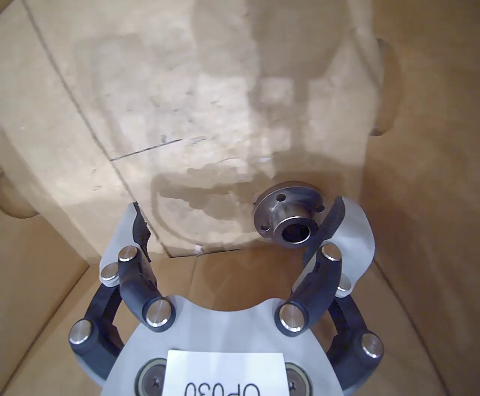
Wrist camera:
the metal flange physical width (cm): 4.2
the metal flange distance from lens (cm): 11.8
